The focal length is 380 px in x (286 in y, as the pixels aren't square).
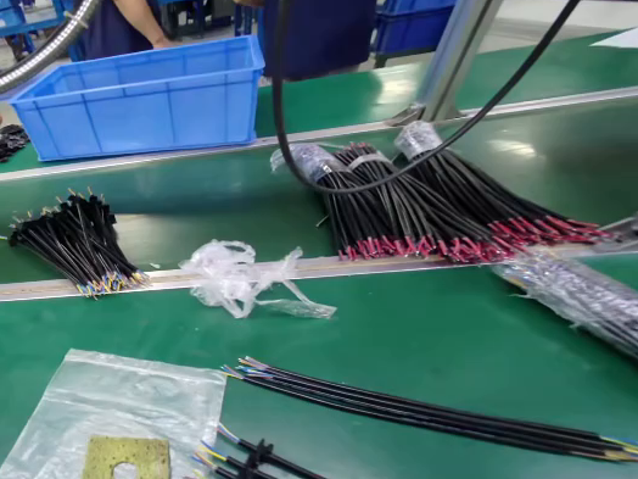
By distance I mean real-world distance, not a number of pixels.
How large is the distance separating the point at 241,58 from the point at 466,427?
37.80 inches

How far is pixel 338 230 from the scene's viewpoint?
0.56 metres

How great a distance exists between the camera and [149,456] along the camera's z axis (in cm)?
26.4

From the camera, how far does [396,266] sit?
0.53 metres

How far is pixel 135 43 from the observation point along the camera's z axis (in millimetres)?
1520

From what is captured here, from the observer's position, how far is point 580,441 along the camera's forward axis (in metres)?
0.37

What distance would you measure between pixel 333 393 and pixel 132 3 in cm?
176.1

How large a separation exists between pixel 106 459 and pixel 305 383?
0.621ft

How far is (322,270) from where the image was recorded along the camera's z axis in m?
0.51

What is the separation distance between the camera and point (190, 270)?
0.45m

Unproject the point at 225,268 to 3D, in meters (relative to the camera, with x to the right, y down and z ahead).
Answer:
(-0.095, 0.042, 0.445)

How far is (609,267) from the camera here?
0.56 meters

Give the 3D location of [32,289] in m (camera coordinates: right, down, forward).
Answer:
(-0.332, 0.080, 0.389)

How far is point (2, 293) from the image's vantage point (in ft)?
1.23

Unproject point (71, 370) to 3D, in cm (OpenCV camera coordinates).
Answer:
(-22.1, 17.2, 31.0)
